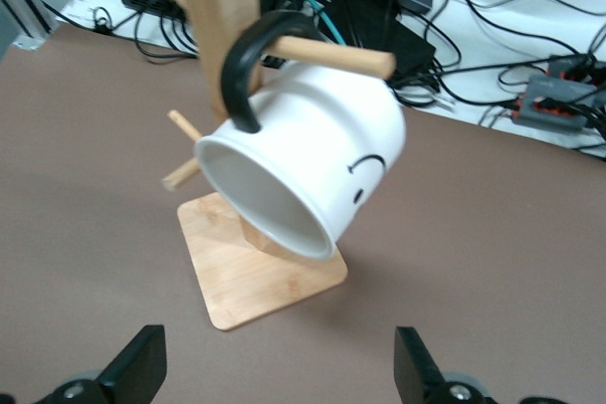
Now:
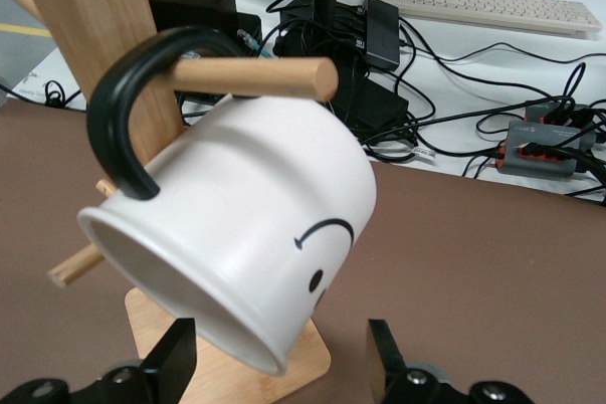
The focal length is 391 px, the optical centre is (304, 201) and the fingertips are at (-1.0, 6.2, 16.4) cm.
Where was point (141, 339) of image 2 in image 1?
[192, 244]
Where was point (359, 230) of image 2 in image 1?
[390, 164]
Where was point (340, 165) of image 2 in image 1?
[381, 117]
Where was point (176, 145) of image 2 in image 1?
[266, 94]
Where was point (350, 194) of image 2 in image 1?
[386, 138]
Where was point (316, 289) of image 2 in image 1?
[358, 202]
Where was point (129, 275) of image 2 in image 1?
[216, 187]
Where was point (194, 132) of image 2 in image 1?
[278, 85]
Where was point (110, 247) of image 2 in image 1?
[210, 164]
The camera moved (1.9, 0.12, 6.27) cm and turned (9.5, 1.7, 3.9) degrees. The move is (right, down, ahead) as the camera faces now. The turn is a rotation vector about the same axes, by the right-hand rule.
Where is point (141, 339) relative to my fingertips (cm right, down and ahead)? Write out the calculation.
Match in image 1: (192, 244)
Lens distortion: small
Without the rotation = (192, 244) rotated by (-9.5, -1.7, -3.9) degrees = (181, 321)
Disparity in x = 181 - 141 = 40 px
Pixels from centre = 181 - 304 = -123 px
Depth = (focal length * move right - pixels from centre * move ahead) / disparity = (391 * 1.9 - (-123) * 6.27) / 40 = (742.9 - (-771.21)) / 40 = 1514.11 / 40 = 37.9 cm
Right of the camera ~ -16.0 cm
Down from the camera ~ 13.5 cm
From the fingertips = (right, down, depth) - fingertips = (-16.0, 13.5, 37.9) - (-1.0, 6.2, 16.4) = (-15.0, 7.3, 21.5) cm
Would the fingertips close on that exact spot? no
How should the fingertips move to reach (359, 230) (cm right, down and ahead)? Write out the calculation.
Match in image 1: (390, 164)
Lens distortion: small, but the parallax is too slight for a reliable depth
Depth by eye ~ 15.9 cm
Right of the camera = (x - centre x) * depth / focal length = (359 - 304) * 15.9 / 391 = 2.2 cm
Down from the camera = (y - centre y) * depth / focal length = (230 - 201) * 15.9 / 391 = 1.2 cm
From the fingertips = (right, down, depth) - fingertips = (2.2, 1.2, 15.9) - (-1.0, 6.2, 16.4) = (3.2, -5.0, -0.5) cm
Would the fingertips close on that exact spot? no
